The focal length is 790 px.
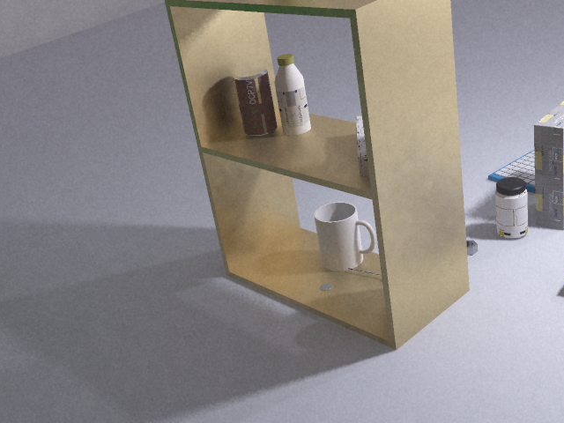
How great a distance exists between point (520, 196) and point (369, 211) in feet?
1.204

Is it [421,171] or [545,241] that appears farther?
[545,241]

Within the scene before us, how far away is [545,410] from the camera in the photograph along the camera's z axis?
1189mm

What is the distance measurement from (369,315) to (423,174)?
29.6 centimetres

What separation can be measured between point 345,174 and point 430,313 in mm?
305

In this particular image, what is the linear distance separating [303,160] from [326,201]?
52.7cm

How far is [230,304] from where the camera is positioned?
157.6 cm

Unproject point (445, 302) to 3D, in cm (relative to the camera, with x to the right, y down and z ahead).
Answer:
(29.5, 16.5, 144.2)

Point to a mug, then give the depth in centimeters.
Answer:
[341, 236], 156.2 centimeters

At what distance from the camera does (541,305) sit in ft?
4.649

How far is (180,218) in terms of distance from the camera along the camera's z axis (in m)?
1.956

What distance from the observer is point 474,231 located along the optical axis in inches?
66.09

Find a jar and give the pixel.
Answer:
[511, 208]

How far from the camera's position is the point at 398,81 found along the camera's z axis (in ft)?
3.953

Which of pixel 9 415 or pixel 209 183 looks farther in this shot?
pixel 209 183

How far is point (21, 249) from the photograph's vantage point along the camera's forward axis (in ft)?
6.386

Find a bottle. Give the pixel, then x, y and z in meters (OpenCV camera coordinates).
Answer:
[292,97], at (0.019, -0.212, 1.475)

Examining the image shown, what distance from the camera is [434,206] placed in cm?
134.9

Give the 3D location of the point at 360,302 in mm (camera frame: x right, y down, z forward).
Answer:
(147, 171, 1488)

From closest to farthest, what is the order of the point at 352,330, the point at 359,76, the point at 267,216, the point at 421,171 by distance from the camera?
the point at 359,76, the point at 421,171, the point at 352,330, the point at 267,216
